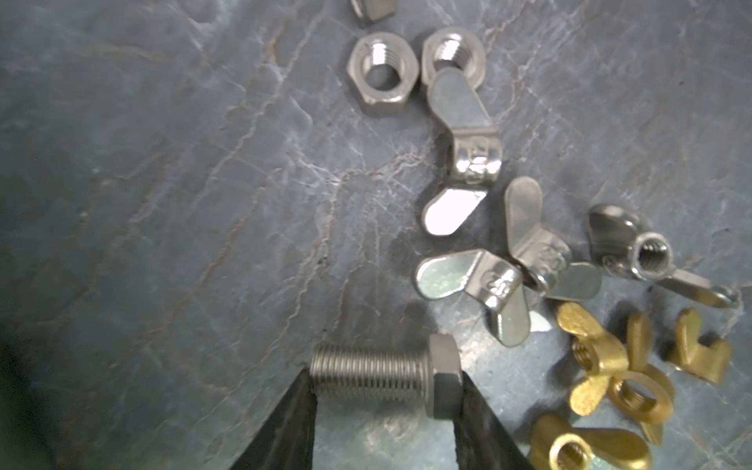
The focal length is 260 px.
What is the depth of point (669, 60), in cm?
10.8
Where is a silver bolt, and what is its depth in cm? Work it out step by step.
Pixel: (351, 373)
Endpoints: (311, 376), (461, 376)
Size in pixels = 461 - 311 = 150 px
Actual size ≈ 4.9 cm
Distance from the camera = focal length · actual size / size in pixels = 260 · 4.9 / 150 = 8.5 cm
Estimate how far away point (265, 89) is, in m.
0.097
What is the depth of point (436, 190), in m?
0.102
